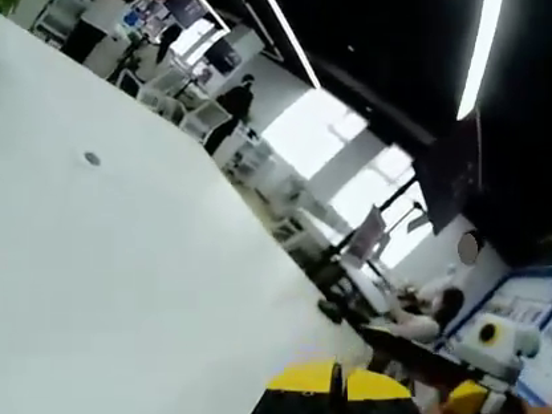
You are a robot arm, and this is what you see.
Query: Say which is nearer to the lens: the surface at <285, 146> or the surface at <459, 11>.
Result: The surface at <459, 11>.
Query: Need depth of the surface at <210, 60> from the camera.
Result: About 3.3m.
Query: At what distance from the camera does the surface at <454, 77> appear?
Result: About 2.4m.
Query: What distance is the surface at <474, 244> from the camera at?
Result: About 1.8m.
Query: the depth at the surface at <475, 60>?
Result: About 1.5m.
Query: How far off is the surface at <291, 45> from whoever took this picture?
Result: About 5.2m.
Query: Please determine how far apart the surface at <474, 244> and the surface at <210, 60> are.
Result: About 3.6m.
